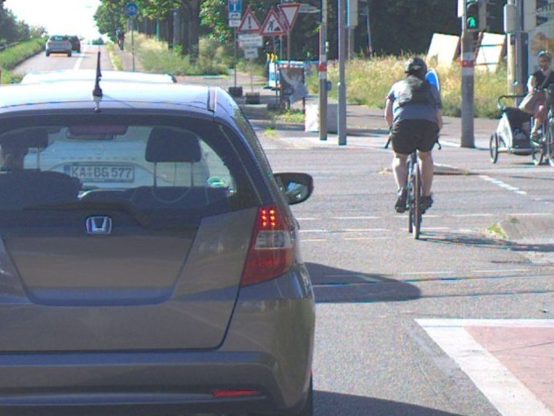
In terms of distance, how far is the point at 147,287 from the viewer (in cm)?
1018

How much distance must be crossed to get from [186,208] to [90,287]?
147 cm

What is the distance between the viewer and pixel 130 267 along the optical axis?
1015 cm

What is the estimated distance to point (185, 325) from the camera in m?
10.1

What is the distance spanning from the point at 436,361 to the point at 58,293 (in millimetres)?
5517

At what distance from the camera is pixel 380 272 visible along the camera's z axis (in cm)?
2213

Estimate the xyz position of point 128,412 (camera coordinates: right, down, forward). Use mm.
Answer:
(-539, 736, 10167)

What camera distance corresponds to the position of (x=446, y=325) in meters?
17.4

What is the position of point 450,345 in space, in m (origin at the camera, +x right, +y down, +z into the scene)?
(1.00, 0.79, 16.25)

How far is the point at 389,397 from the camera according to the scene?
13.6 meters

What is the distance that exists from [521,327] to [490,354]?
5.33ft

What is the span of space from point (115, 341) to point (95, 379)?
15 cm

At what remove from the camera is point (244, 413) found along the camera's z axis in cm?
1015

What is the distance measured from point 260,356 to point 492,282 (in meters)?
11.3

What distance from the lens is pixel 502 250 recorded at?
25377mm

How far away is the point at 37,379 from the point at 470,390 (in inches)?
171

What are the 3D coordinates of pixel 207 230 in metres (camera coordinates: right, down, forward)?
(-0.25, 0.08, 10.14)

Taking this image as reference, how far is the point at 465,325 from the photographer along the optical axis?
57.3 ft
